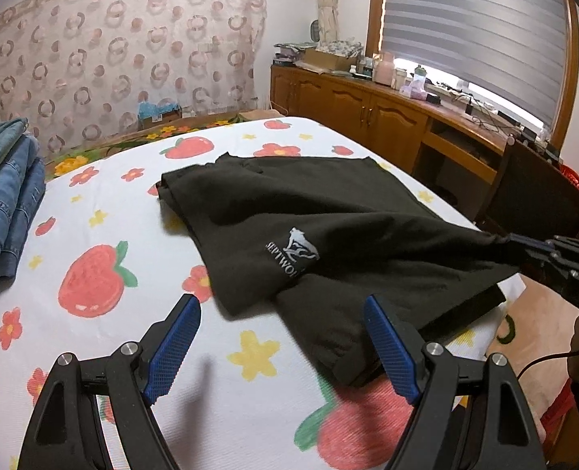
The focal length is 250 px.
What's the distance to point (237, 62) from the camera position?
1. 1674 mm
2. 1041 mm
1. 1674 mm
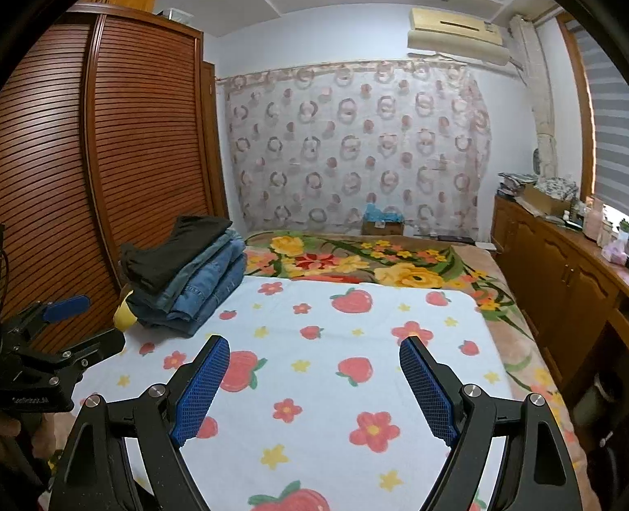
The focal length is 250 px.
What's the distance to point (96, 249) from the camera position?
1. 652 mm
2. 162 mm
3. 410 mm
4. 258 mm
1. 652 mm
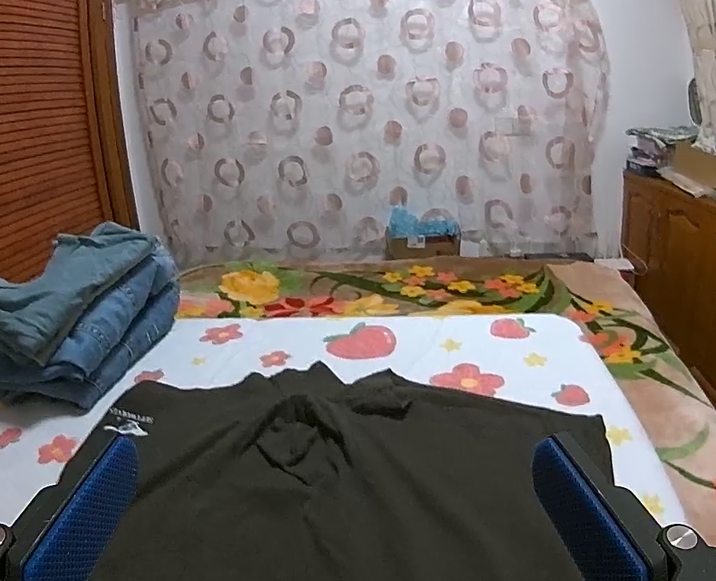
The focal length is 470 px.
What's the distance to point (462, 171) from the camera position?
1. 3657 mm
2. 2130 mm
2. 2130 mm
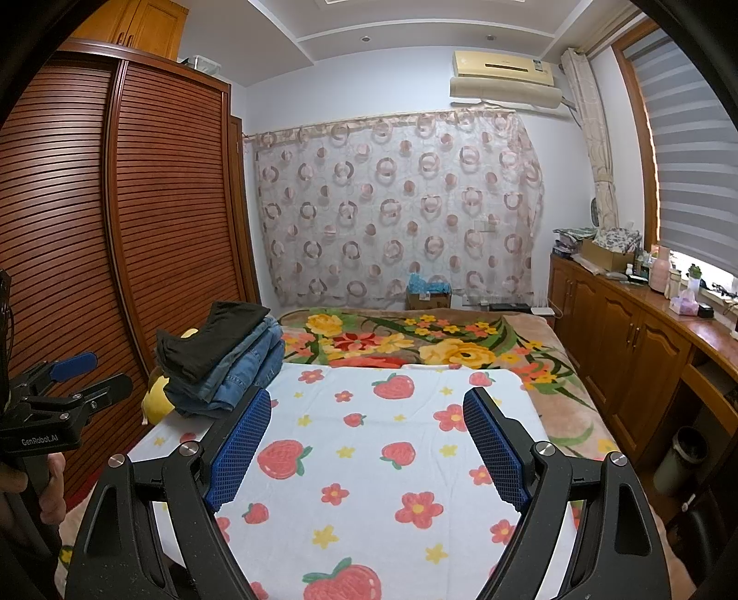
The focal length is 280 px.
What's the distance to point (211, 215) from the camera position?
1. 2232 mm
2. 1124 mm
2. 1124 mm
